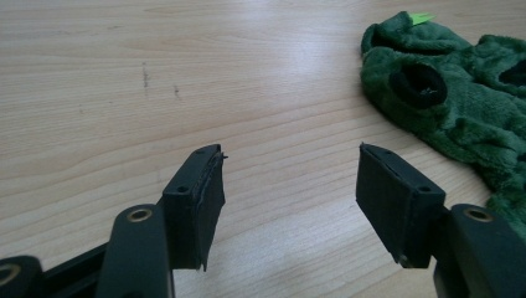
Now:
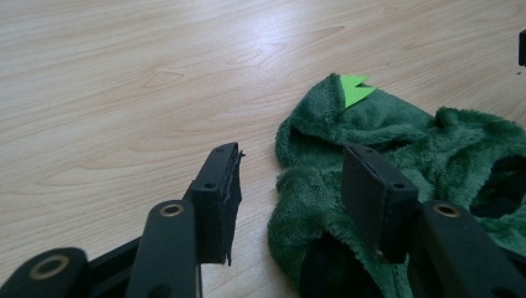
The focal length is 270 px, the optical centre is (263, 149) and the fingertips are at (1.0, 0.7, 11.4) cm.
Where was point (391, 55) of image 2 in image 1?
[444, 17]
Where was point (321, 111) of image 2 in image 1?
[394, 27]
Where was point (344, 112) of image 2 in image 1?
[412, 27]
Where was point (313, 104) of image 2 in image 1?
[388, 26]
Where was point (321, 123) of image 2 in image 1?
[395, 32]
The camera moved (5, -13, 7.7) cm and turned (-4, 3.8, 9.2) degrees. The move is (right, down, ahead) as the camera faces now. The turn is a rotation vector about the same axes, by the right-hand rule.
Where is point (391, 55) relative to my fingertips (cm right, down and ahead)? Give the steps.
Same point in image 1: (444, 17)
Lens distortion: small
Corrected for the turn = (444, 17) rotated by (4, -3.8, -9.2) degrees = (401, -28)
Shift in y = -28 - 55 = -83 px
Pixels from centre = -28 - 149 = -177 px
Depth = (focal length * move down - pixels from centre * move ahead) / shift = (270 * (-13) - (-177) * 7.7) / (-83) = (-3510 - (-1362.9)) / (-83) = -2147.1 / (-83) = 25.9 cm
Right of the camera = (x - centre x) * depth / focal length = (391 - 263) * 25.9 / 270 = 12.3 cm
Down from the camera = (y - centre y) * depth / focal length = (55 - 149) * 25.9 / 270 = -9.0 cm
From the fingertips = (right, down, depth) - fingertips = (12.3, -9.0, 25.9) - (1.0, 0.7, 11.4) = (11.3, -9.7, 14.5) cm
Is that point where the fingertips would close? no
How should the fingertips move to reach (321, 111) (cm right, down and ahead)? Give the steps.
Same point in image 1: (394, 27)
Lens distortion: small
Corrected for the turn = (394, 27) rotated by (4, -3.8, -9.2) degrees = (354, -11)
Shift in y = -11 - 111 = -122 px
Pixels from centre = -11 - 149 = -160 px
Depth = (focal length * move down - pixels from centre * move ahead) / shift = (270 * (-13) - (-160) * 7.7) / (-122) = (-3510 - (-1232)) / (-122) = -2278 / (-122) = 18.7 cm
Right of the camera = (x - centre x) * depth / focal length = (321 - 263) * 18.7 / 270 = 4.0 cm
Down from the camera = (y - centre y) * depth / focal length = (111 - 149) * 18.7 / 270 = -2.6 cm
From the fingertips = (right, down, depth) - fingertips = (4.0, -2.6, 18.7) - (1.0, 0.7, 11.4) = (3.0, -3.3, 7.3) cm
Is that point where the fingertips would close? no
